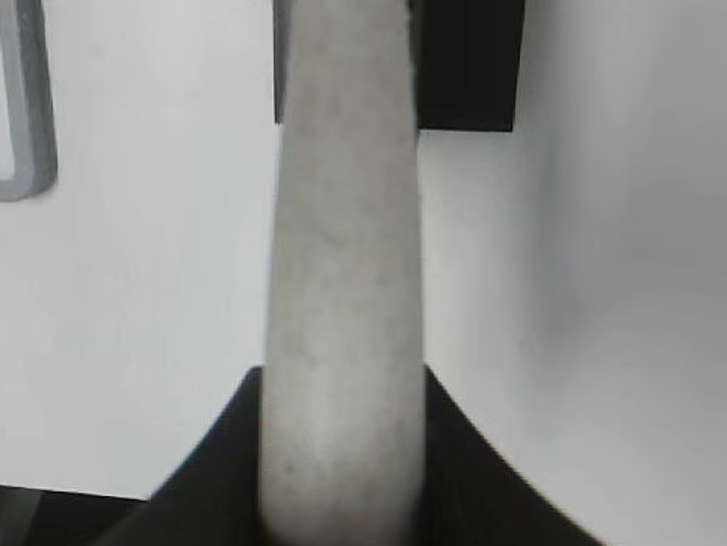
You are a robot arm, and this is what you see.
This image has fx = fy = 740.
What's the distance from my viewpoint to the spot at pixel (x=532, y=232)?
10.1 in

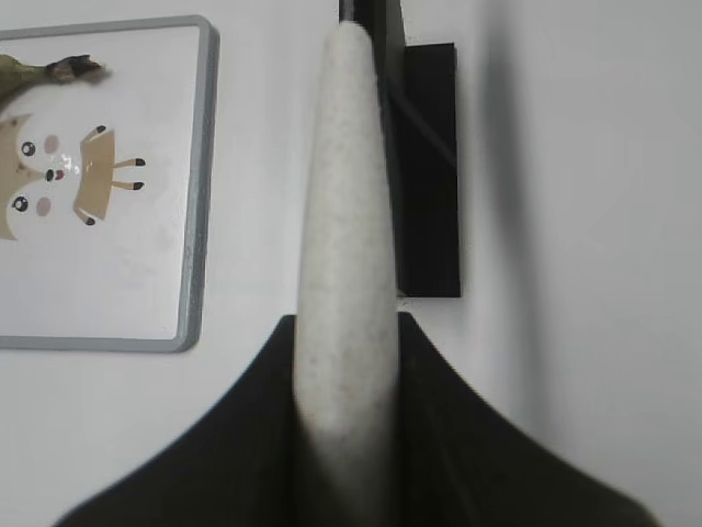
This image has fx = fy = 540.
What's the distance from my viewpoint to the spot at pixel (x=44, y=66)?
14.3 in

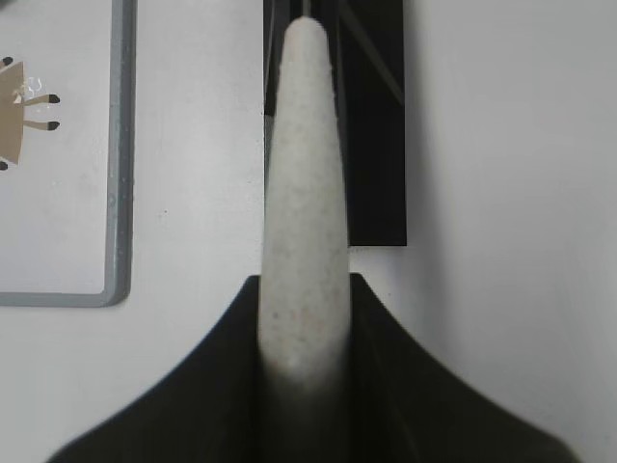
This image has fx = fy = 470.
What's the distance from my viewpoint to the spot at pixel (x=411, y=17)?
10.5 in

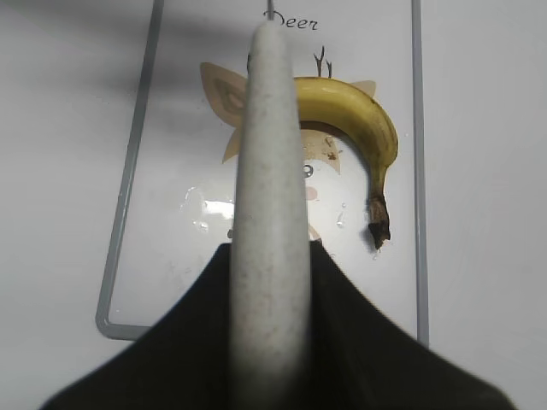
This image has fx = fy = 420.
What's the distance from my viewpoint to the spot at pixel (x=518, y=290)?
11.9 in

